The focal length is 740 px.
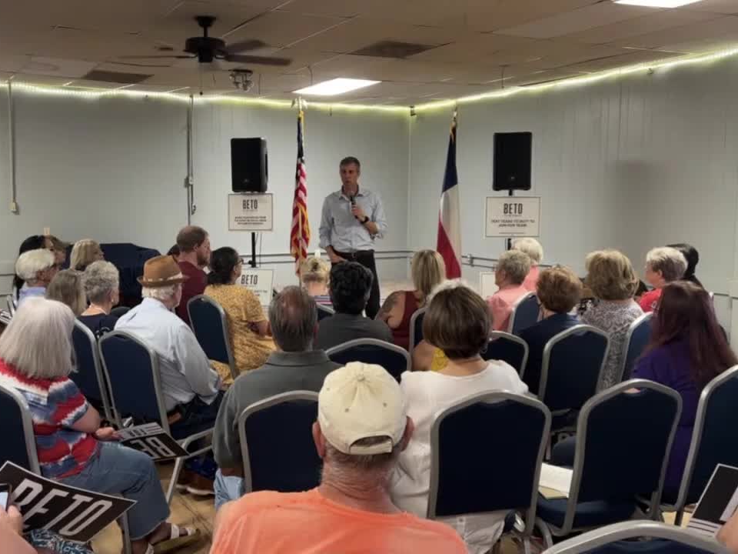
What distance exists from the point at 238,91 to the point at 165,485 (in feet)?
22.3

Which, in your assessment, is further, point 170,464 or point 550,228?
point 550,228

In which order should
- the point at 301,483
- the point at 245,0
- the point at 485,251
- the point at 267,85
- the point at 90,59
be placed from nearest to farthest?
the point at 301,483
the point at 245,0
the point at 90,59
the point at 267,85
the point at 485,251

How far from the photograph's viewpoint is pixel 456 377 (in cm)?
257

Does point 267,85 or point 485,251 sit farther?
point 485,251

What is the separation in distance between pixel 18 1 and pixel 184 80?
3908mm

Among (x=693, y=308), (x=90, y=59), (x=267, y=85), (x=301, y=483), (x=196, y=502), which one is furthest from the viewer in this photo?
(x=267, y=85)

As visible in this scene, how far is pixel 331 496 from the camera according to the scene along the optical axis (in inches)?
54.3

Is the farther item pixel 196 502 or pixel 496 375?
pixel 196 502

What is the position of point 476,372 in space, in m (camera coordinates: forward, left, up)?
(2.64, -0.37, -0.33)

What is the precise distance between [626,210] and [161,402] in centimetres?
655

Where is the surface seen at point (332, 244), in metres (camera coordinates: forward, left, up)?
(8.24, 0.41, 0.36)

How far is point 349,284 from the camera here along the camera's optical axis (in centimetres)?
381

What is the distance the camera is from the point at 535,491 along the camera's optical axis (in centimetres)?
255

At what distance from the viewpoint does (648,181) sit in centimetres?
831

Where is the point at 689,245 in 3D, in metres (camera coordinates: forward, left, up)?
(7.11, -2.96, 0.29)

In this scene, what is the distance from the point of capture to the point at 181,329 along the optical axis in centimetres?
360

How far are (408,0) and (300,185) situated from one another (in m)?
2.88

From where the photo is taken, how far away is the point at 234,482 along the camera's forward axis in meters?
2.75

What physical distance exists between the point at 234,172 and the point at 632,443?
6.26 metres

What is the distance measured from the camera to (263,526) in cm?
132

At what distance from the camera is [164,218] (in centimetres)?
1025

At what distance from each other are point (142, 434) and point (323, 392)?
67.5 inches
